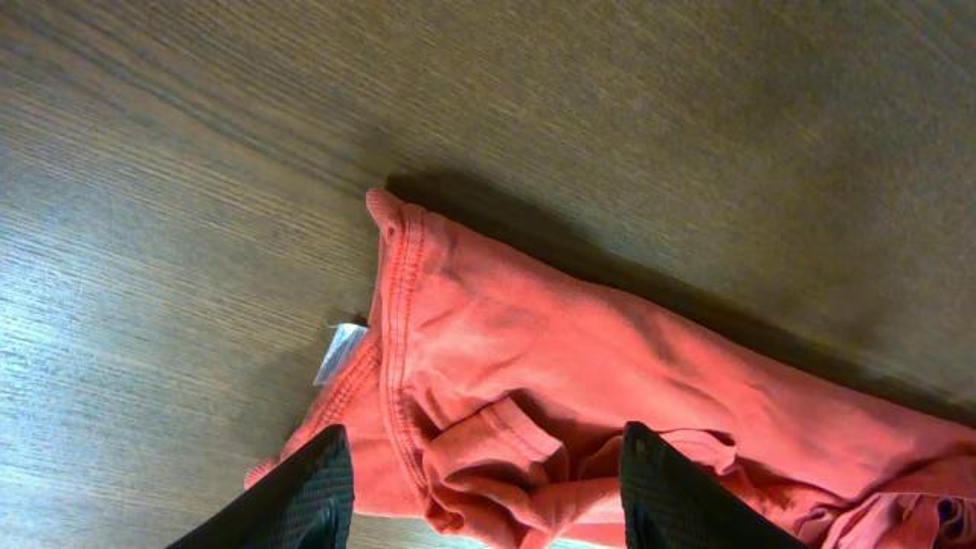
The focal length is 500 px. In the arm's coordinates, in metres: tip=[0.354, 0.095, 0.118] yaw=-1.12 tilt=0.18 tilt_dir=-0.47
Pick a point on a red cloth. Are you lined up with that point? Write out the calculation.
Red cloth: at (513, 357)
Spot straight below the gripper: (450, 272)
Offset right in the image ~ 0.026 m
Offset up in the image ~ -0.041 m
Image right, in the arm's axes = (cos(yaw), sin(yaw)) = (cos(-1.12), sin(-1.12)) = (0.436, -0.900)
Image up, in the arm's axes = (-sin(yaw), cos(yaw)) = (0.900, 0.436)
Move = offset right * image right + offset up * image up = 0.026 * (0.436, -0.900) + (-0.041) * (0.900, 0.436) = (-0.026, -0.041) m
New position = tip + move = (0.354, 0.095) + (-0.026, -0.041) = (0.328, 0.054) m
Length of the move = sqrt((-0.026)**2 + (-0.041)**2) = 0.049 m
Lined up (within 0.02 m)? 0.049 >= 0.02, so no
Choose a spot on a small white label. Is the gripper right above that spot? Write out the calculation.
Small white label: at (351, 333)
Spot straight below the gripper: (450, 272)
Offset right in the image ~ -0.043 m
Offset up in the image ~ -0.036 m
Image right, in the arm's axes = (cos(yaw), sin(yaw)) = (cos(-1.12), sin(-1.12)) = (0.436, -0.900)
Image up, in the arm's axes = (-sin(yaw), cos(yaw)) = (0.900, 0.436)
Move = offset right * image right + offset up * image up = -0.043 * (0.436, -0.900) + (-0.036) * (0.900, 0.436) = (-0.051, 0.023) m
New position = tip + move = (0.354, 0.095) + (-0.051, 0.023) = (0.303, 0.118) m
Length of the move = sqrt((-0.051)**2 + 0.023**2) = 0.056 m
Lined up (within 0.02 m)? 0.056 >= 0.02, so no
